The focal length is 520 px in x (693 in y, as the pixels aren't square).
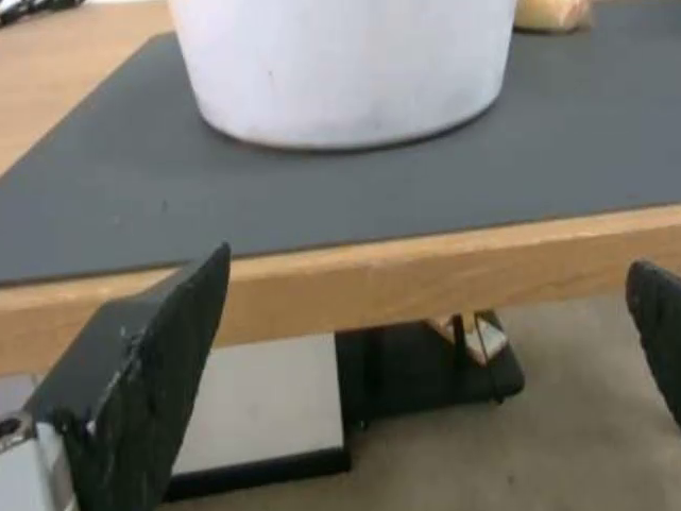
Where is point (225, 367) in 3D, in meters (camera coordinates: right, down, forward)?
(-0.229, 0.170, 1.066)

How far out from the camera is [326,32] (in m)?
0.24

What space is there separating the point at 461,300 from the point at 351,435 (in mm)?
1032

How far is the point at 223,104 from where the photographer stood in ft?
0.89

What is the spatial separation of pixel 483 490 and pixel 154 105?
0.93m

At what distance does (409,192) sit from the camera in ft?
0.78

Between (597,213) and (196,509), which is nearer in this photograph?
(597,213)

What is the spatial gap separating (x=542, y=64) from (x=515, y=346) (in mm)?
1102

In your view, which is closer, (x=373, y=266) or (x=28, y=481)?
(x=28, y=481)

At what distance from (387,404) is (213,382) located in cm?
39.1

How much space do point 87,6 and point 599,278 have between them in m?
0.75

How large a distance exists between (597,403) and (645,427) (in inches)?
4.41

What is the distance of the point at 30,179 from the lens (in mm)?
285

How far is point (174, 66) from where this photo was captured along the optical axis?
1.464ft

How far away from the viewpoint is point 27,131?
35.1 cm

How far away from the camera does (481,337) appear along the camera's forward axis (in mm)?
1296

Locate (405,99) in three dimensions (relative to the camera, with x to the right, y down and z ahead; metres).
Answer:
(0.034, -0.060, 0.264)

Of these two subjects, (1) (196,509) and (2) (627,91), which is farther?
(1) (196,509)

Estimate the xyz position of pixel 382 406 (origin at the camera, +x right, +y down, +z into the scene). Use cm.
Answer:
(10.1, 26.3, 118.8)

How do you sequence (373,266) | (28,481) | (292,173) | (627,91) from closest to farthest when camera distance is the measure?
(28,481)
(373,266)
(292,173)
(627,91)

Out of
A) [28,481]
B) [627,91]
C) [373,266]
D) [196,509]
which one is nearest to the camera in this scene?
[28,481]

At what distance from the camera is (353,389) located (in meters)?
1.23

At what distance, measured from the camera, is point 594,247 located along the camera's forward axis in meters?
0.21
